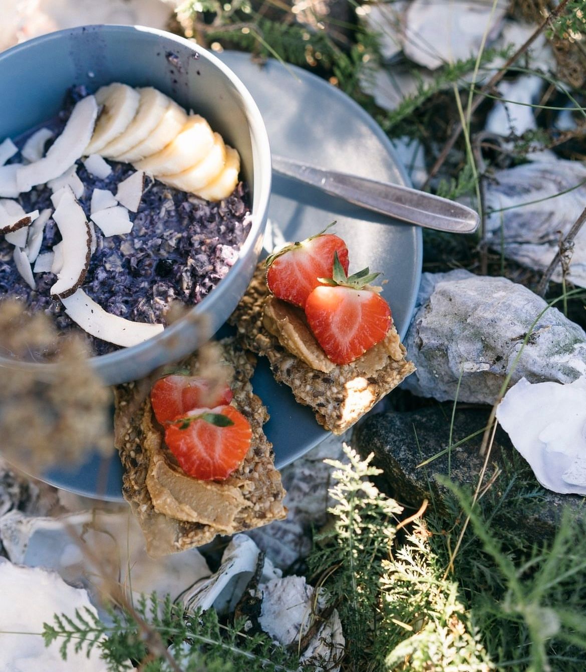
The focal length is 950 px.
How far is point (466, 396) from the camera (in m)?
0.498
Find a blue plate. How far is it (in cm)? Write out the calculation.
Location: (302, 216)
Edges: (121, 498), (356, 105)
Span in the image = √((356 − 121)² + (498 − 105)²) = 458 px
Physical span ≈ 23.2 cm
Depth = focal length × physical span / span in the image = 950 × 23.2 / 458 = 48.1 cm
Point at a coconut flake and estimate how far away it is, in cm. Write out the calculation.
Location: (71, 246)
Edges: (68, 295), (72, 195)
Span in the image = √((72 − 68)² + (295 − 195)²) = 100 px
Physical span ≈ 4.7 cm
Depth = focal length × physical span / span in the image = 950 × 4.7 / 100 = 44.6 cm
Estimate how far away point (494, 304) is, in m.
0.475
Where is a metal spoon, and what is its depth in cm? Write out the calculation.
Location: (385, 198)
Edges: (274, 164), (478, 226)
Span in the image = √((478 − 274)² + (226 − 164)²) = 213 px
Physical span ≈ 10.6 cm
Depth = focal length × physical span / span in the image = 950 × 10.6 / 213 = 47.3 cm
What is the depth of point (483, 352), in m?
0.475
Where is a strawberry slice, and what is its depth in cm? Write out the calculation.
Location: (347, 315)
Edges: (336, 257), (347, 364)
Span in the image = √((347 − 336)² + (364 − 257)²) = 108 px
Physical span ≈ 4.9 cm
Depth = focal length × physical span / span in the image = 950 × 4.9 / 108 = 43.1 cm
